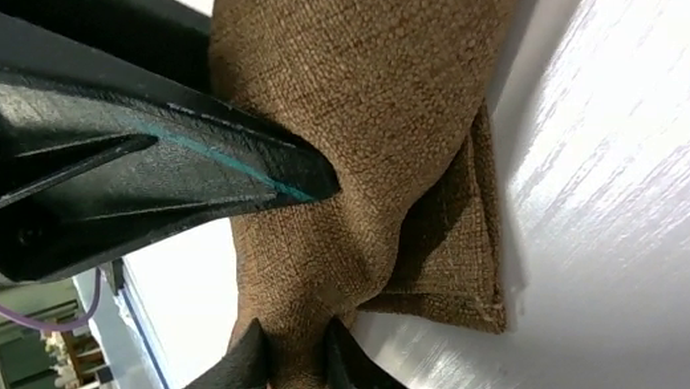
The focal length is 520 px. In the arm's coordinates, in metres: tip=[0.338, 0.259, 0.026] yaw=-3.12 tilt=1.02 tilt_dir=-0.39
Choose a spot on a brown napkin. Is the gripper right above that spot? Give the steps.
Brown napkin: pixel (357, 39)
Spot straight below the gripper: (355, 300)
Error right in the image ~ 0.032 m
Error up in the image ~ 0.080 m
Image right, in the arm's axes = (cos(yaw), sin(yaw)) = (cos(-3.12), sin(-3.12)) = (-1.000, -0.022)
Image up, in the arm's axes = (-sin(yaw), cos(yaw)) = (0.022, -1.000)
Move = error right * image right + error up * image up = 0.032 * (-1.000, -0.022) + 0.080 * (0.022, -1.000) = (-0.030, -0.081) m
Goal = tip + move = (0.338, 0.259) + (-0.030, -0.081) = (0.308, 0.178) m
Length of the move = sqrt((-0.030)**2 + (-0.081)**2) = 0.086 m
Lined up (within 0.02 m)? 0.086 >= 0.02, so no
